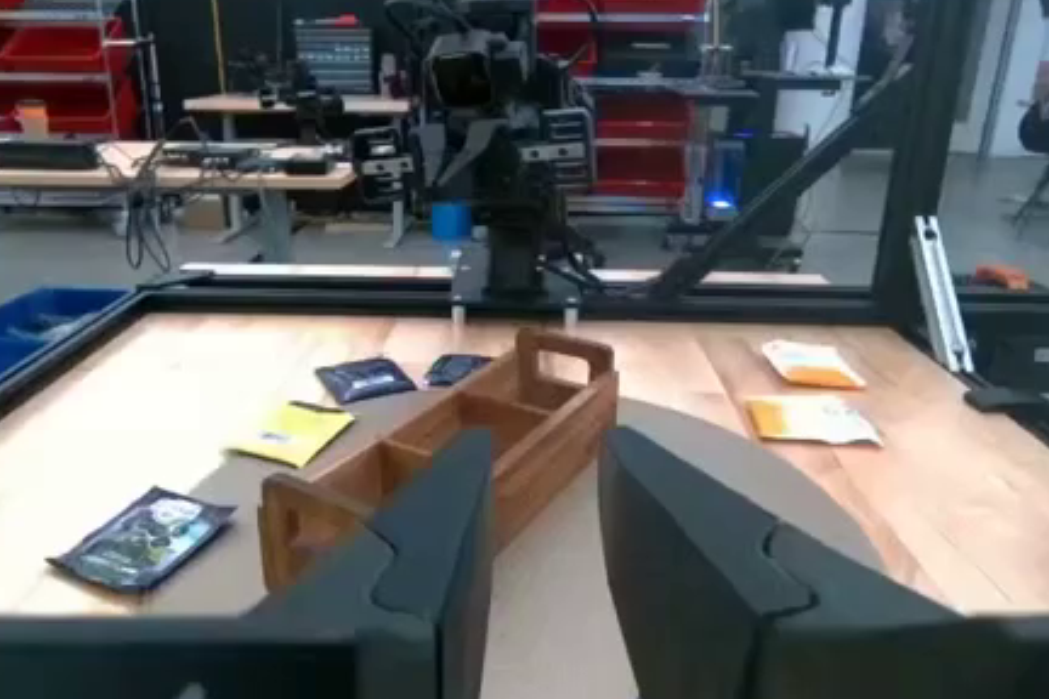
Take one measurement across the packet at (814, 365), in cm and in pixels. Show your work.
Physical size ≈ 6.6 cm
Edge pixels: (771, 360), (853, 370)
Apparent size = √((853 − 771)² + (370 − 360)²) = 83 px
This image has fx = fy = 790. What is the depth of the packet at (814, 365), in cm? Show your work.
Distance from the camera = focal length × physical size / apparent size = 790 × 6.6 / 83 = 62.8 cm
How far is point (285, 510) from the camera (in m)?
0.35
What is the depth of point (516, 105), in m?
0.60
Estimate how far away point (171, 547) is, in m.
0.40
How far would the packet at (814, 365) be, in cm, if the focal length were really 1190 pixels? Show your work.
Distance from the camera = focal length × physical size / apparent size = 1190 × 6.6 / 83 = 94.6 cm
